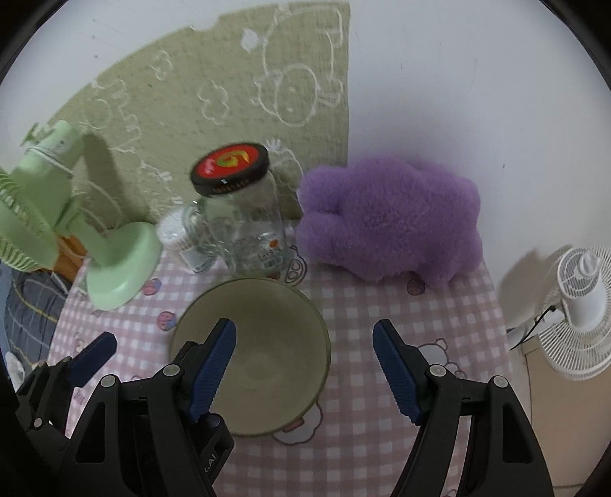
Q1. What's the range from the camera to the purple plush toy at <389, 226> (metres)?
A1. Maybe 0.215 m.

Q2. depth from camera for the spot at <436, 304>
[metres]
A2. 0.235 m or so.

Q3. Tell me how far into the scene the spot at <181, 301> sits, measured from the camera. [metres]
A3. I'd say 0.262 m.

